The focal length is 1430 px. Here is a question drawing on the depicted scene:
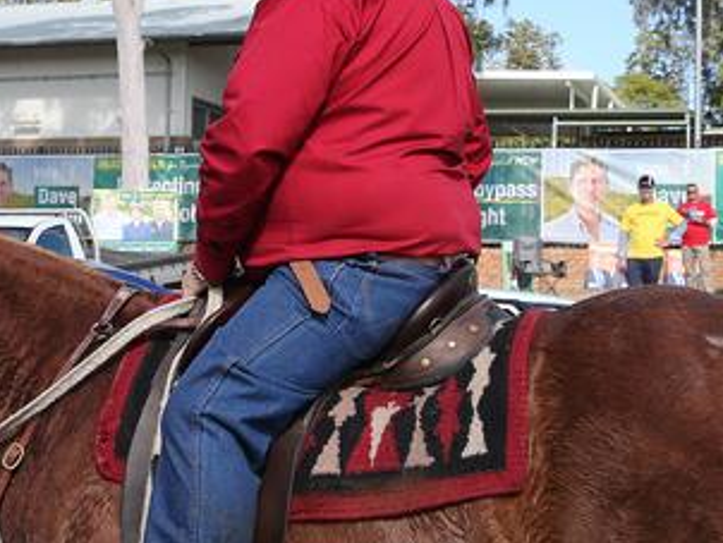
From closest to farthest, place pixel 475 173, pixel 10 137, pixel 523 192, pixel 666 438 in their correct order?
1. pixel 666 438
2. pixel 475 173
3. pixel 523 192
4. pixel 10 137

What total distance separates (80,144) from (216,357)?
30.0 m

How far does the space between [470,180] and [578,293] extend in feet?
72.0

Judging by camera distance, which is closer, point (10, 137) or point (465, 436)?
point (465, 436)

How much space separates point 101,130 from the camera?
34952mm

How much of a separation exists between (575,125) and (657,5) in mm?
22901

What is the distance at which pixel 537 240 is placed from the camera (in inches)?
1006

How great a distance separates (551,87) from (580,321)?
32.7m

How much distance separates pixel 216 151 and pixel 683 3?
57.1m

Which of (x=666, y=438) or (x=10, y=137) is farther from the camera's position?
(x=10, y=137)

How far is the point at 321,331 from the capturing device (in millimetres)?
3145

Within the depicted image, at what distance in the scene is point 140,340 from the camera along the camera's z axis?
137 inches

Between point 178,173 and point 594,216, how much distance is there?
794 cm

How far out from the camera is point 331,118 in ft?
10.5

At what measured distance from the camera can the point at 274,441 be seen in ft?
10.3

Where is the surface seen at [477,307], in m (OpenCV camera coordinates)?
(0.27, 0.08, 3.31)

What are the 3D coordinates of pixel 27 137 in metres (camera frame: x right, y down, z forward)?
(-8.34, -3.35, 35.72)

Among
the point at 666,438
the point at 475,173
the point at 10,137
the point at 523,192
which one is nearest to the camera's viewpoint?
the point at 666,438

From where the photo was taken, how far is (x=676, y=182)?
25.5 m

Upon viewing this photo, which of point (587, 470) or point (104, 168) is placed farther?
point (104, 168)

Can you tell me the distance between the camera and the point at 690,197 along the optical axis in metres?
21.7

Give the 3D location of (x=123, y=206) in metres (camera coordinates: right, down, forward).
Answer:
(-4.10, -1.11, 24.64)

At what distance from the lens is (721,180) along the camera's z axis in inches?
1005
